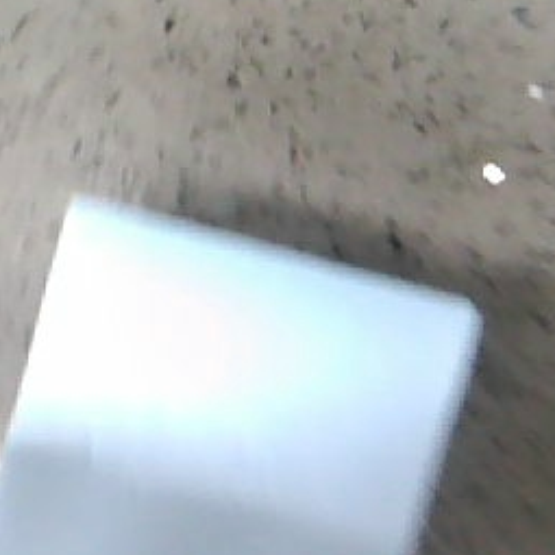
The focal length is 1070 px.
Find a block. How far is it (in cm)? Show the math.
Position in the image: (229, 460)
Edges: (20, 392), (428, 506)
Span in the image = √((428 − 20)² + (506 − 392)²) = 424 px
True span ≈ 5.8 cm
Depth = focal length × true span ÷ span in the image = 1070 × 5.8 ÷ 424 = 14.6 cm
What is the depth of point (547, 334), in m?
0.206
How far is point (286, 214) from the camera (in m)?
0.206
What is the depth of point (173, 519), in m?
0.145
